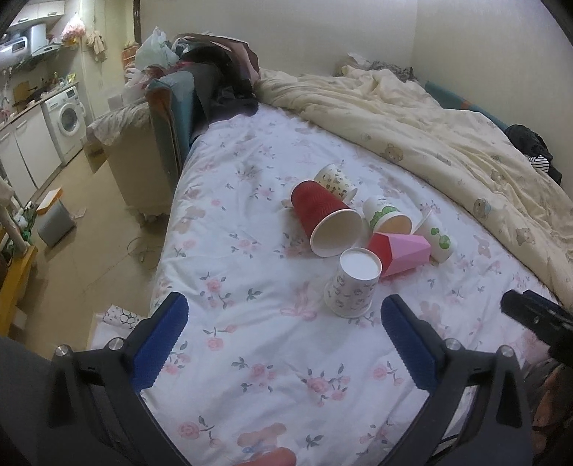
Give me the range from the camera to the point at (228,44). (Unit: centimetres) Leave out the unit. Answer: 92.2
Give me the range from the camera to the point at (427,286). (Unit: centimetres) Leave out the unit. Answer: 31.5
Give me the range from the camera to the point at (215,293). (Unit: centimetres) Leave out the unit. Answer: 28.7
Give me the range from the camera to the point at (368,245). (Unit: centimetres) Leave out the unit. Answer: 34.7
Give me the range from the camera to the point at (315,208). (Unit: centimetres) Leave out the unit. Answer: 33.0
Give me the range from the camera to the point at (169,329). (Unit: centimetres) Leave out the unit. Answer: 8.6
